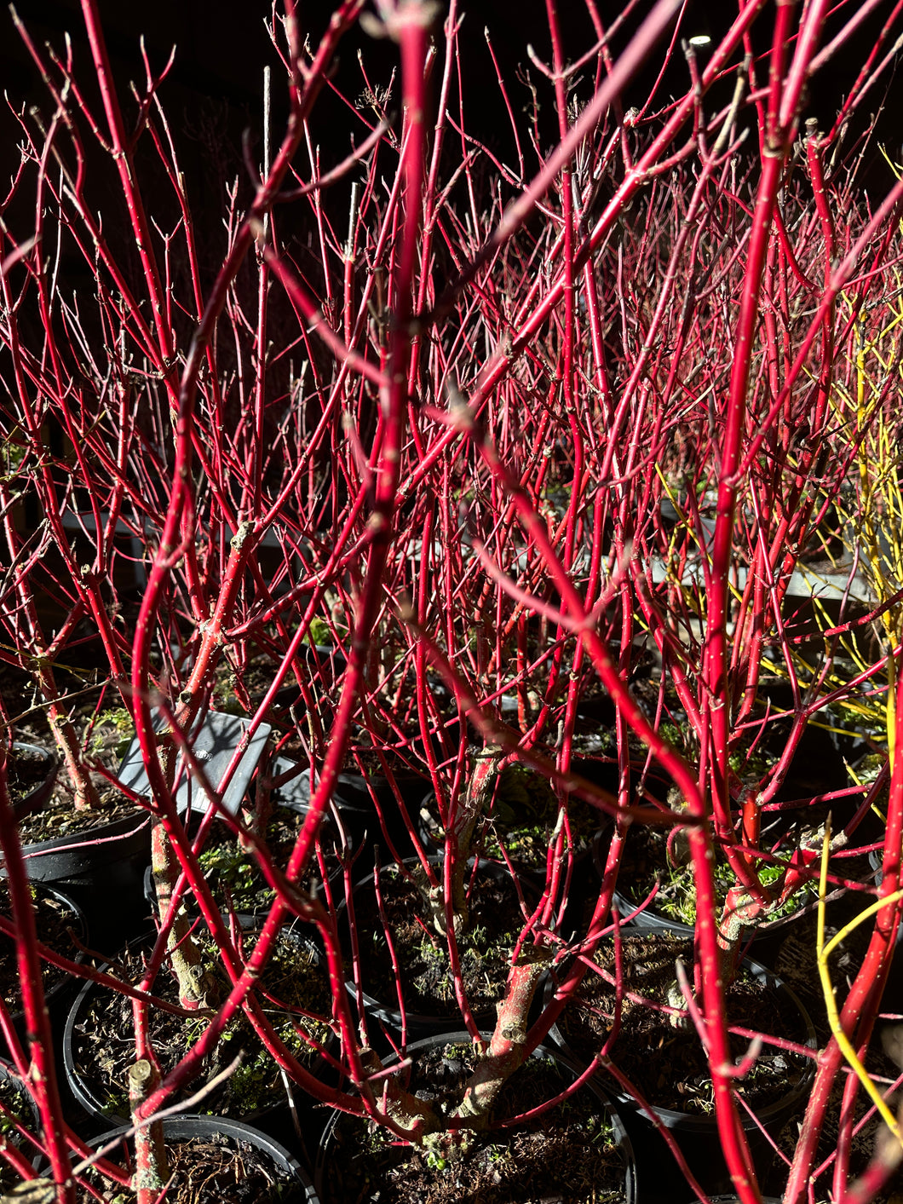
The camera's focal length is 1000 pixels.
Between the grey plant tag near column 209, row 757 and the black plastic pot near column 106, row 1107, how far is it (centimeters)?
24.8 centimeters or so.
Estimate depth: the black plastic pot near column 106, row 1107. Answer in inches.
Approximately 26.7 inches.
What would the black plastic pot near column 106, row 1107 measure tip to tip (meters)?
Around 0.186 meters, longest side.
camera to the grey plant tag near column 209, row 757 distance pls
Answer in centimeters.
I'd say 67.8 centimeters.
